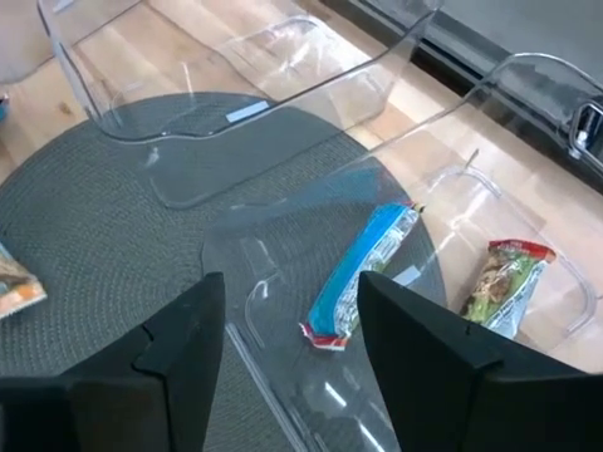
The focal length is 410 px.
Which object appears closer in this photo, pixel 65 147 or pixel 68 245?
pixel 68 245

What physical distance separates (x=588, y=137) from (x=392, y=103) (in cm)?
15.2

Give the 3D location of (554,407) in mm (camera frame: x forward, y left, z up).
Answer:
(48, -28, -20)

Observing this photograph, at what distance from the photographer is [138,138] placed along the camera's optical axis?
0.346 m

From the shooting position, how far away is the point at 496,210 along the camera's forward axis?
33.4cm

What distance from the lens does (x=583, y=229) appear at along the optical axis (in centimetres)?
33.1

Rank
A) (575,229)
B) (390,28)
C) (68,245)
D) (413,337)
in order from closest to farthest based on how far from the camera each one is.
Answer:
(413,337) < (68,245) < (575,229) < (390,28)

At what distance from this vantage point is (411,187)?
1.113 feet

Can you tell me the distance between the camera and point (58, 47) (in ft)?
1.279

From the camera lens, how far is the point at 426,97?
383 millimetres

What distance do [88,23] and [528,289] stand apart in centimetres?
46.6

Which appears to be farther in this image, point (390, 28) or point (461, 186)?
point (390, 28)

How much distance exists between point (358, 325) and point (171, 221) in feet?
0.527

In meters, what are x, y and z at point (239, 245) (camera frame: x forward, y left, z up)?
(0.309, 0.048, -0.015)

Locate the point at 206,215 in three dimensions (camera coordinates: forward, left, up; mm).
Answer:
(319, 75, 8)

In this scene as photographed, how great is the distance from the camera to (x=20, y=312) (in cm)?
27.8

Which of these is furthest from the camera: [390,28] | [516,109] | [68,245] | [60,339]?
[390,28]

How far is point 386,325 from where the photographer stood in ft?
0.296

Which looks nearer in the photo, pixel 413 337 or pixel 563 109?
pixel 413 337

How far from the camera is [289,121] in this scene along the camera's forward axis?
354 mm

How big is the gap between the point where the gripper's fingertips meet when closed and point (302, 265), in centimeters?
19.6

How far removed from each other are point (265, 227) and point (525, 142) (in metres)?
0.234

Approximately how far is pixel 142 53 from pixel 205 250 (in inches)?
8.86

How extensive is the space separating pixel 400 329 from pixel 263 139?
0.932 ft

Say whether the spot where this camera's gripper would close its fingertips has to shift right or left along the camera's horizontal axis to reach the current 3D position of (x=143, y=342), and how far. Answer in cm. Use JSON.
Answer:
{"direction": "left", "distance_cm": 2.6}

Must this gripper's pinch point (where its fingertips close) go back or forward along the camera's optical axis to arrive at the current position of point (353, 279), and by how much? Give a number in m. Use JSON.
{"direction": "forward", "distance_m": 0.167}

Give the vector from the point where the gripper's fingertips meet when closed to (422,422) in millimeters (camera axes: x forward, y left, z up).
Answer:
(-33, -22, -18)
